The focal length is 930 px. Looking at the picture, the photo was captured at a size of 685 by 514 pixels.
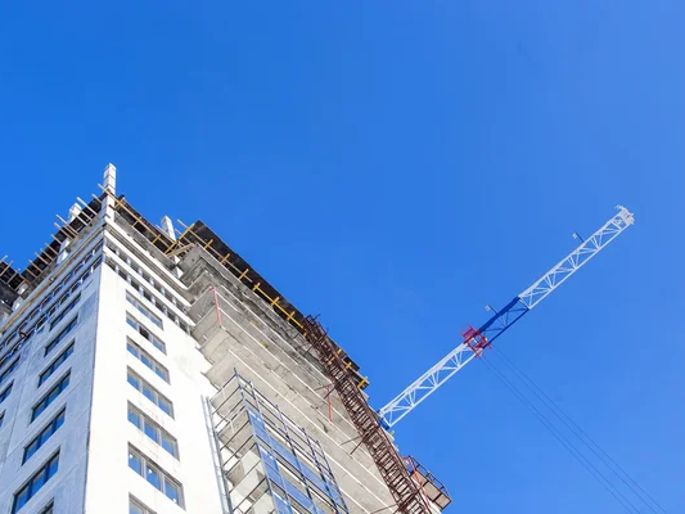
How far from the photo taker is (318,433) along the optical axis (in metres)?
53.4

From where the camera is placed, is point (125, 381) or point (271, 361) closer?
point (125, 381)

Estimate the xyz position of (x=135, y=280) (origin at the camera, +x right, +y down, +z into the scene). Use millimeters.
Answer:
(-12076, 1389, 54300)

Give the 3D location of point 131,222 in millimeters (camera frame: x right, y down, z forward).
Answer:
(-15687, -2533, 69240)

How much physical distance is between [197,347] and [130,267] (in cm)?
723

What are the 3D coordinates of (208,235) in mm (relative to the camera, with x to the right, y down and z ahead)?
(-10727, -1700, 74764)

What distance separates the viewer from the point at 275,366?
55.9 m

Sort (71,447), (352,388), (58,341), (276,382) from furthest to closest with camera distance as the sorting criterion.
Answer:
1. (352,388)
2. (276,382)
3. (58,341)
4. (71,447)

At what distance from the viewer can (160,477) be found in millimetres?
34669

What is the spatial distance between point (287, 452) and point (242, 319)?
16214 millimetres

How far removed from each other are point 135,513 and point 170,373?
1375 cm

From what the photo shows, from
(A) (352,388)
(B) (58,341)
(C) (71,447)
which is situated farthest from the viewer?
(A) (352,388)

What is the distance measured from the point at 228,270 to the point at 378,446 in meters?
18.0

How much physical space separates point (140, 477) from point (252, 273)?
4285 centimetres

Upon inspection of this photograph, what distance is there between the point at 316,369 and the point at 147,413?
2958 centimetres

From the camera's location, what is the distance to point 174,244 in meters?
69.9

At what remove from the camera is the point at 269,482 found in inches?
1450

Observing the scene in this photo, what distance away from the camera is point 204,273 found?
205 ft

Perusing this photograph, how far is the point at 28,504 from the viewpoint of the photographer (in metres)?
32.2

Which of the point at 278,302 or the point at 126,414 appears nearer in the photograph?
the point at 126,414

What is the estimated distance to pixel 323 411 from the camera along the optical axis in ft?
193

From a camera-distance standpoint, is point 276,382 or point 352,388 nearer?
point 276,382

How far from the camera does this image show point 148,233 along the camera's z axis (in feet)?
228
